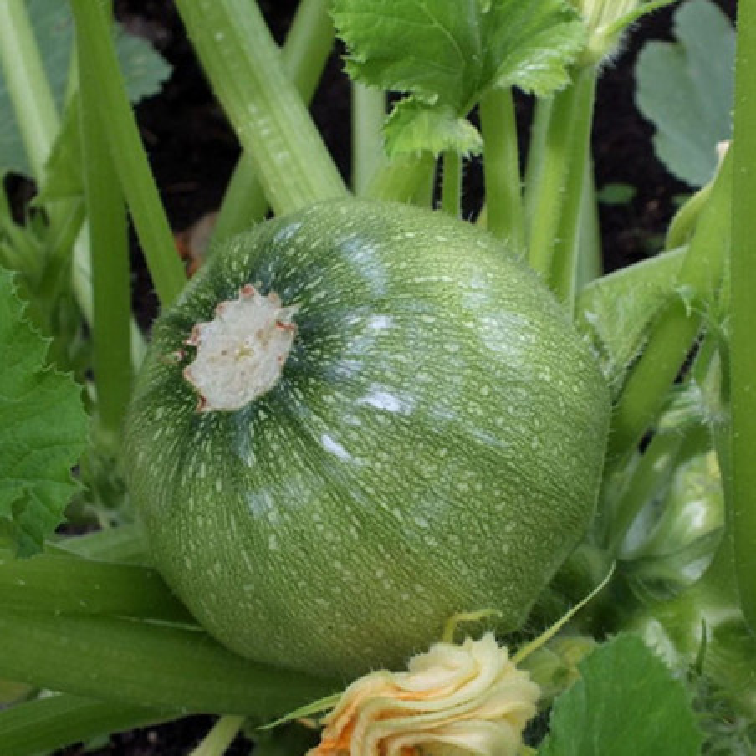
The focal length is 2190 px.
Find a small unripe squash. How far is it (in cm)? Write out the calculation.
Pixel: (362, 435)
Endpoints: (154, 559), (562, 315)
Size in the image = √((562 - 154)² + (559 - 315)²) = 475 px
Physical size ≈ 11.5 cm
Depth = focal length · physical size / size in the image = 2190 · 11.5 / 475 = 53.0 cm
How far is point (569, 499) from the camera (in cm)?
53.6
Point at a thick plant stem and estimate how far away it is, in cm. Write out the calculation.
Pixel: (104, 258)
Endpoints: (77, 40), (114, 442)
Size in the image = √((114 - 77)² + (442 - 40)²) = 404 px
Physical size ≈ 12.1 cm
Depth = focal length · physical size / size in the image = 2190 · 12.1 / 404 = 65.6 cm
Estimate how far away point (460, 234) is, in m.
0.55
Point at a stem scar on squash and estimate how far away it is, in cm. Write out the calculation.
Pixel: (240, 350)
Endpoints: (198, 410), (278, 296)
Size in the image = √((278 - 198)² + (410 - 296)²) = 139 px
Physical size ≈ 3.4 cm
Depth = focal length · physical size / size in the image = 2190 · 3.4 / 139 = 53.6 cm
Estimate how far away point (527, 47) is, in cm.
54.2
